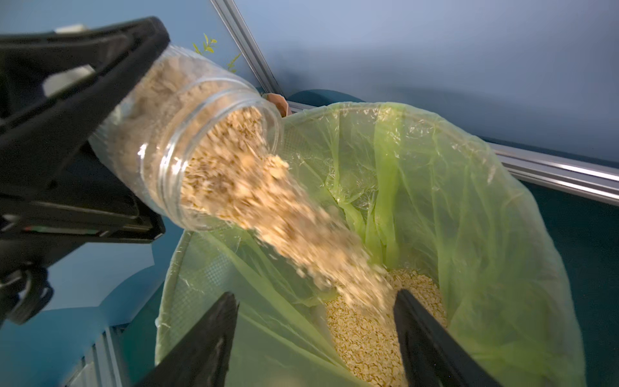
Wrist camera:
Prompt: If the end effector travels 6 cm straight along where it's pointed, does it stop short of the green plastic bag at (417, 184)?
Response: yes

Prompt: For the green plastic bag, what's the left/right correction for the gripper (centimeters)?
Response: 10.9 cm to the right

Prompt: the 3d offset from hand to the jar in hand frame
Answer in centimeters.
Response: 5.3 cm to the left, 7.8 cm up, 3.5 cm forward

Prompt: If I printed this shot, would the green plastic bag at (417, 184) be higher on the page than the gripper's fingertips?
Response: yes

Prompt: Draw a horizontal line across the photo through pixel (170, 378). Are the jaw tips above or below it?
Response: above

